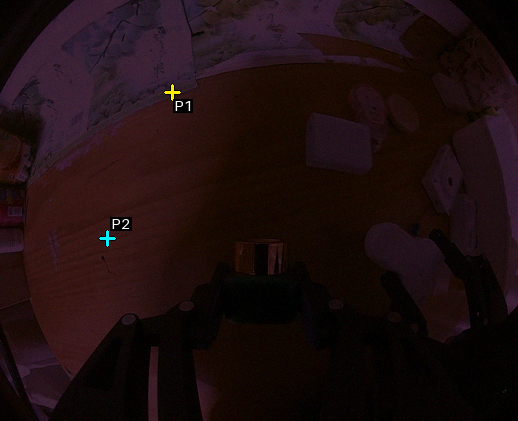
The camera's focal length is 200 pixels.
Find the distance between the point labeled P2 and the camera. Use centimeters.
16.1
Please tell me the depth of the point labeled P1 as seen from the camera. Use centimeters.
16.7
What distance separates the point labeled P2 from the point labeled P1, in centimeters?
16.9
